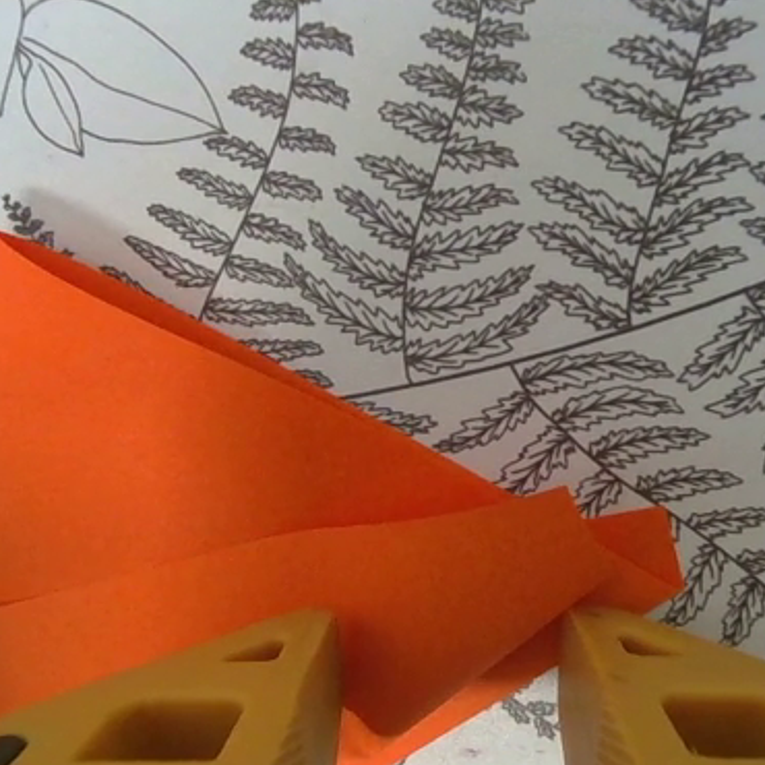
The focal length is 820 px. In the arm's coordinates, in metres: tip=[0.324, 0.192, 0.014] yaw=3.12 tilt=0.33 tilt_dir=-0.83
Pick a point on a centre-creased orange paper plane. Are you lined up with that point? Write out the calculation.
Centre-creased orange paper plane: at (135, 488)
Going straight down, the gripper lands at: (451, 648)
Error right in the picture ≈ -0.037 m
Error up in the picture ≈ 0.017 m
Picture right, in the arm's axes = (cos(yaw), sin(yaw)) = (cos(3.12), sin(3.12)) = (-1.000, 0.022)
Picture up, in the arm's axes = (-sin(yaw), cos(yaw)) = (-0.022, -1.000)
Move = error right * picture right + error up * picture up = -0.037 * (-1.000, 0.022) + 0.017 * (-0.022, -1.000) = (0.037, -0.018) m
Goal = tip + move = (0.324, 0.192) + (0.037, -0.018) = (0.361, 0.174) m
Length of the move = sqrt(0.037^2 + (-0.018)^2) = 0.041 m
Lined up (within 0.02 m)? 0.041 >= 0.02, so no
